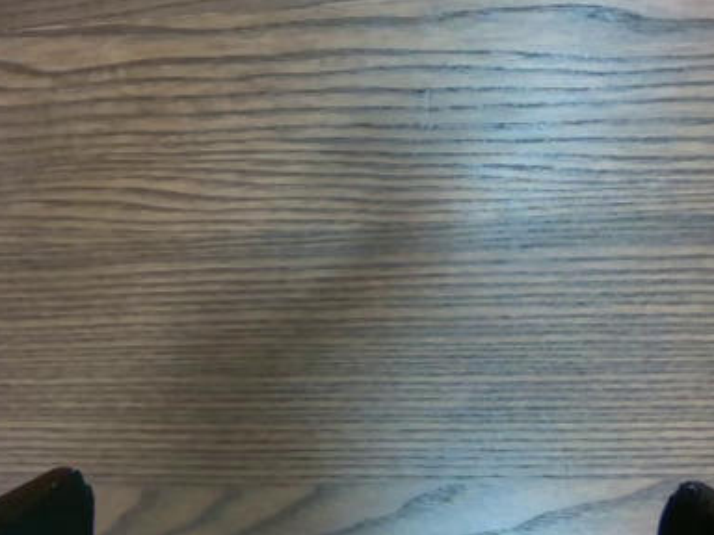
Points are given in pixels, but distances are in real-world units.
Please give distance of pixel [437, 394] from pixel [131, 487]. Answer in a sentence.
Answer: They're about 118 millimeters apart.
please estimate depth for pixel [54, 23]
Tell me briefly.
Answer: About 209 millimeters.
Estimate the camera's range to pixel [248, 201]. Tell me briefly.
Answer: Maybe 208 millimeters.
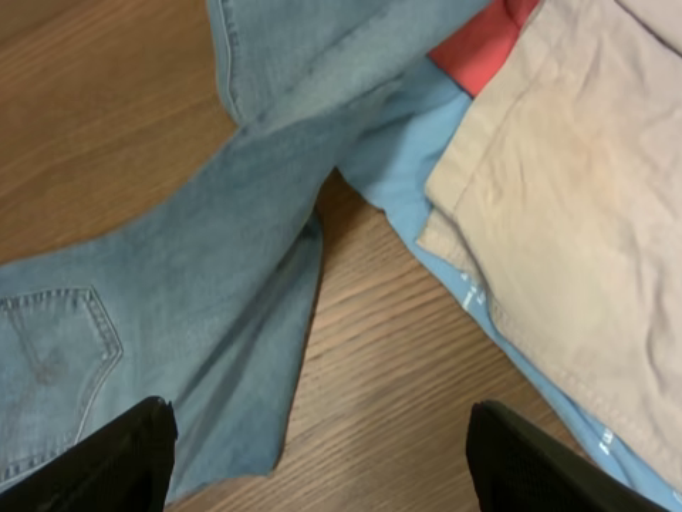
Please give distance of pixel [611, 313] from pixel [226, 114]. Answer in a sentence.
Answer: They're about 329 millimeters apart.
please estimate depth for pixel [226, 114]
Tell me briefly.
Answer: About 388 millimeters.
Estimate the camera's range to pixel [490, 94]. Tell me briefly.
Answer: Maybe 348 millimeters.
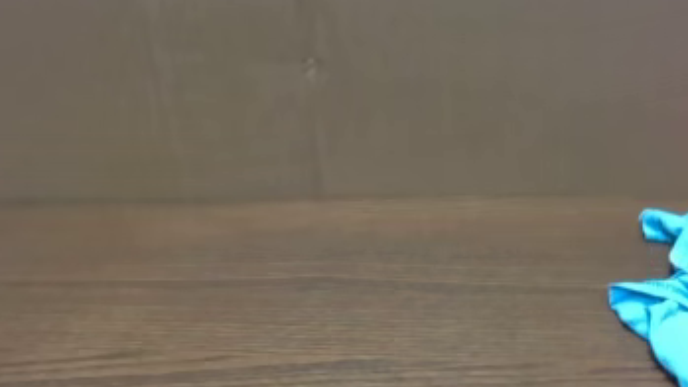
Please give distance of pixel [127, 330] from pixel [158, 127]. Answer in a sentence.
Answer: They're about 250 millimeters apart.
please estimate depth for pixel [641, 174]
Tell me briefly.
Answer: About 600 millimeters.
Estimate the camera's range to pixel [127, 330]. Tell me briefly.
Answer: Maybe 452 millimeters.
